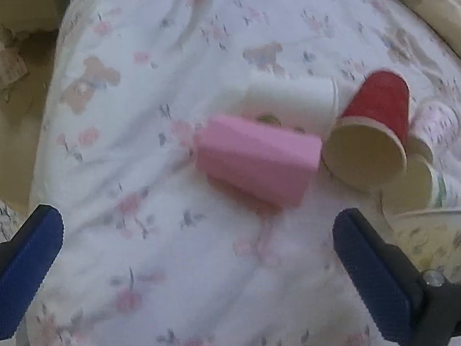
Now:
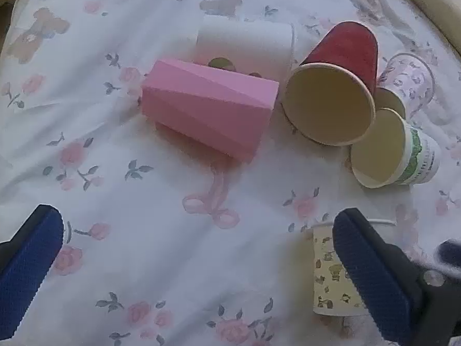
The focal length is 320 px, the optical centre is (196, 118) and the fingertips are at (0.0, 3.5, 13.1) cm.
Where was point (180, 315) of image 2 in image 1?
out of view
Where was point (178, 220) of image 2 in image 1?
[228, 263]
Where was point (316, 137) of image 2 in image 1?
[351, 182]
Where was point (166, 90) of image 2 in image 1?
[221, 149]
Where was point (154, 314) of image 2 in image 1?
out of view
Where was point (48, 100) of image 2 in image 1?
[105, 153]
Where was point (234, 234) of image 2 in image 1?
[277, 275]
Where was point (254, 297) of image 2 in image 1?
[292, 330]
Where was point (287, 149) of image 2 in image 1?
[325, 194]
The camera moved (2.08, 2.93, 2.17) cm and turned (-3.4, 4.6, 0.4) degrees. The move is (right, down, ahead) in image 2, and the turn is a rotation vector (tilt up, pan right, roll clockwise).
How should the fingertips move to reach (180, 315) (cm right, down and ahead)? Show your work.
In image 1: out of view, so can't triangulate
Estimated depth ≈ 19.2 cm
Right of the camera ≈ -1.2 cm
Down from the camera ≈ 13.7 cm
From the fingertips = (right, down, depth) − fingertips = (-1.2, 13.7, 19.2) − (0.0, 3.5, 13.1) = (-1.2, 10.2, 6.1) cm
If I closed now, would that point be between the fingertips? no
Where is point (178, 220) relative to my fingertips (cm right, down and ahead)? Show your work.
In image 1: (228, 263)
Lens distortion: too large to triangulate
Estimated depth ≈ 22.7 cm
Right of the camera ≈ -1.3 cm
Down from the camera ≈ 7.5 cm
From the fingertips = (right, down, depth) − fingertips = (-1.3, 7.5, 22.7) − (0.0, 3.5, 13.1) = (-1.3, 4.0, 9.6) cm
If I closed now, would that point be between the fingertips? no
